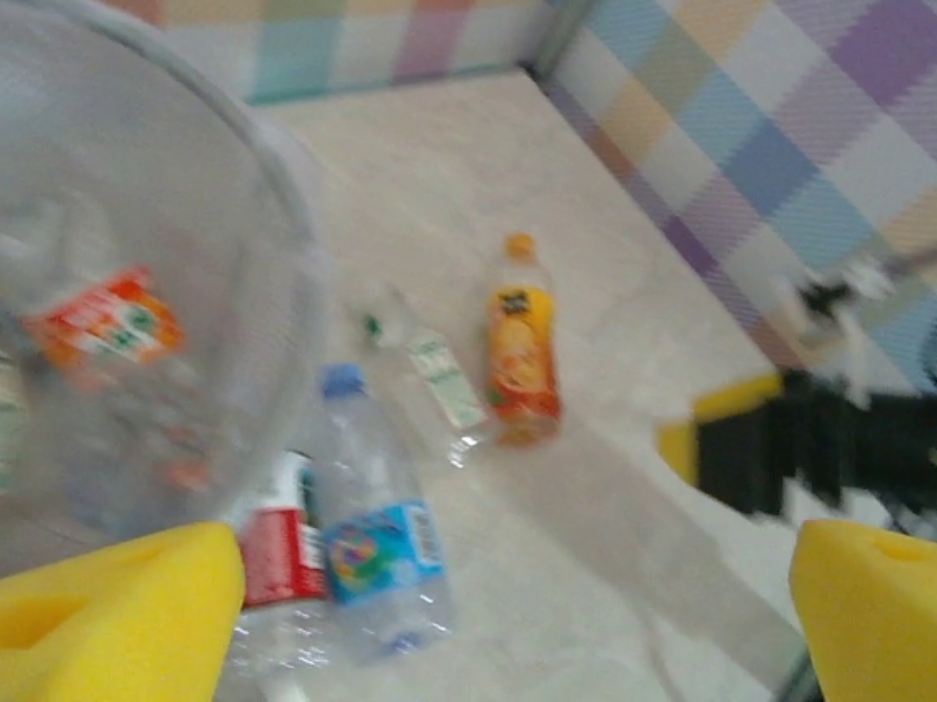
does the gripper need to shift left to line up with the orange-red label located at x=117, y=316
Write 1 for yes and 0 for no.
1
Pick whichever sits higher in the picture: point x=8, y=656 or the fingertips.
The fingertips.
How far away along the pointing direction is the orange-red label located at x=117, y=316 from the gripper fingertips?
18.5 centimeters.
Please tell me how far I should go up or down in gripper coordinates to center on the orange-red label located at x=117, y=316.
5.2 centimeters down.
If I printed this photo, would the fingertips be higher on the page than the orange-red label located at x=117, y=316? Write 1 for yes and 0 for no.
0.
